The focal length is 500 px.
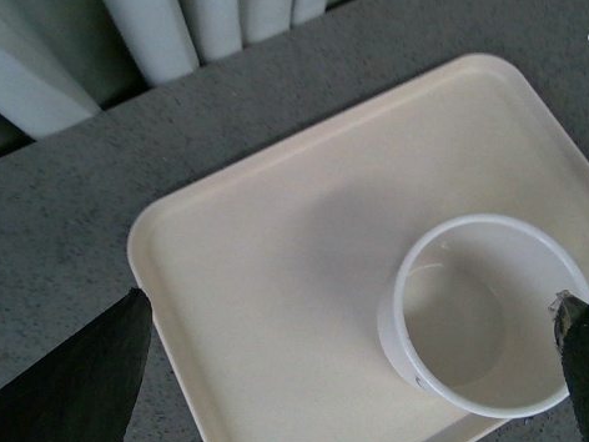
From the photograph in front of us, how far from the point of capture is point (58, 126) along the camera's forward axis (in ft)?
1.192

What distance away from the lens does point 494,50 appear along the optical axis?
39.3 cm

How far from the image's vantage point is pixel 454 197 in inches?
13.90

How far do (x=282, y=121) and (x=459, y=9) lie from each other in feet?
0.598

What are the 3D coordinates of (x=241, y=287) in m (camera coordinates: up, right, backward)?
(-0.044, -0.035, -0.336)

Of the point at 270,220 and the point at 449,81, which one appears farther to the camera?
the point at 449,81

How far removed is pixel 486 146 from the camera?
36.6 cm

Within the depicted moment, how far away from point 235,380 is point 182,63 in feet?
0.755

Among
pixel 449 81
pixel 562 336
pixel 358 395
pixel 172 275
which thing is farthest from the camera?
pixel 449 81

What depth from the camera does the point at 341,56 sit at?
1.286 feet

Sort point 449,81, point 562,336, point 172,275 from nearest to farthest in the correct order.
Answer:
point 562,336 < point 172,275 < point 449,81

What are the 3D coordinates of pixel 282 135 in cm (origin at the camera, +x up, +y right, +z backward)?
(6.4, -0.9, -37.0)

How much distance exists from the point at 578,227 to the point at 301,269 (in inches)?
7.77

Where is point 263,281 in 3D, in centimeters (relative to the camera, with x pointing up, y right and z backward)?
(-4.0, -2.0, -33.7)

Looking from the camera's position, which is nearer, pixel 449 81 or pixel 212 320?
pixel 212 320

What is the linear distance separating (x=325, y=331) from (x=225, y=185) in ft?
0.402

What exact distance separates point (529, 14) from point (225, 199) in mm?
296

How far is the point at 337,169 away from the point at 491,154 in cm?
11.5

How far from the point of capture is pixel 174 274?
33.9 cm

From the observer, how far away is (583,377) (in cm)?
8.5

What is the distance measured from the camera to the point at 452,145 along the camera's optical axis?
367mm

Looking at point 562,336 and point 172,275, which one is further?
point 172,275

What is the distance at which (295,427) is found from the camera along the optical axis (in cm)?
30.7
